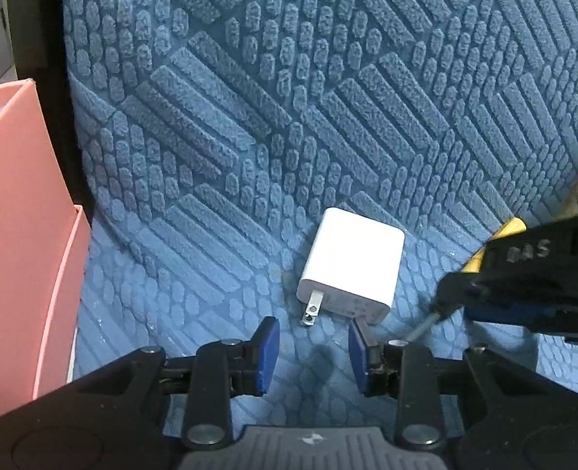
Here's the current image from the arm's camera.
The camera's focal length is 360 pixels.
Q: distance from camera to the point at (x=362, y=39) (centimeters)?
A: Somewhere near 16.0 cm.
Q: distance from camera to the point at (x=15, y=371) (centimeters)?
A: Somewhere near 11.7 cm.
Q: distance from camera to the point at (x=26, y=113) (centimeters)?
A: Somewhere near 13.1 cm.
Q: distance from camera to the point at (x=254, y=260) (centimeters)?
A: Somewhere near 22.2 cm.
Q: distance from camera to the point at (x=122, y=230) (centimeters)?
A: Somewhere near 20.8 cm.
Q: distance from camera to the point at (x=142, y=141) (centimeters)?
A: Somewhere near 18.0 cm.
